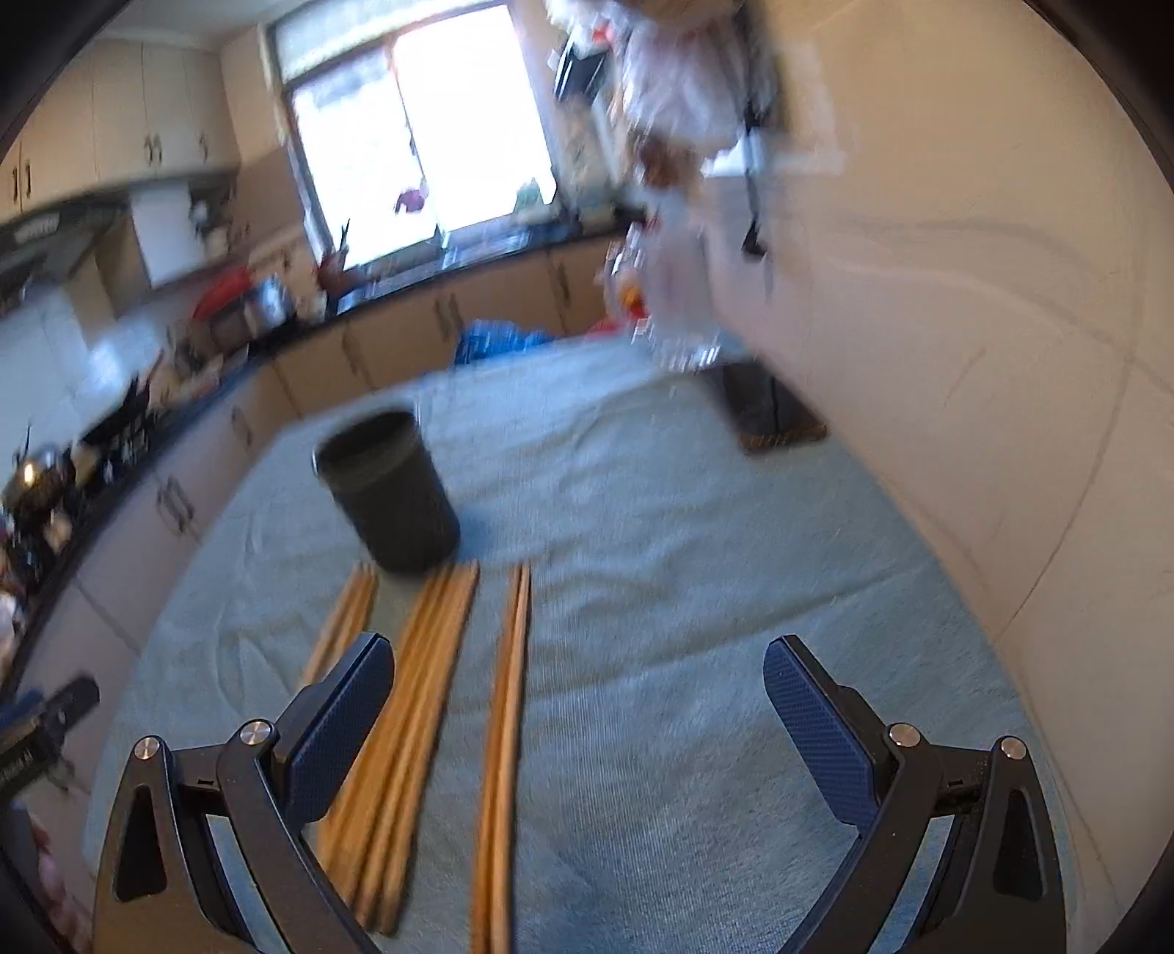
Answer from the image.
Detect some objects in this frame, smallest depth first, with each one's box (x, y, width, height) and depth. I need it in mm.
1. wooden chopstick: [316, 566, 135, 323], 170 mm
2. wooden chopstick: [377, 563, 102, 370], 200 mm
3. dark gray cup: [313, 409, 147, 165], 256 mm
4. wooden chopstick: [300, 563, 66, 124], 257 mm
5. blue plastic bag: [453, 320, 101, 47], 943 mm

